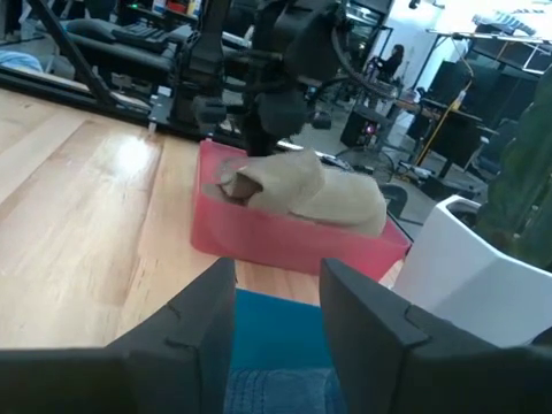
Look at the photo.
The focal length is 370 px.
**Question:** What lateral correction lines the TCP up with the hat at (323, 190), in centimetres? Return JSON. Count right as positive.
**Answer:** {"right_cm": 8}

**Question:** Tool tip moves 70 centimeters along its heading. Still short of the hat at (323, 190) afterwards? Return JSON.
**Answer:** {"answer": false}

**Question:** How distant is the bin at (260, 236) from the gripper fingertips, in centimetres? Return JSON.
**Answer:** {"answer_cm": 30}

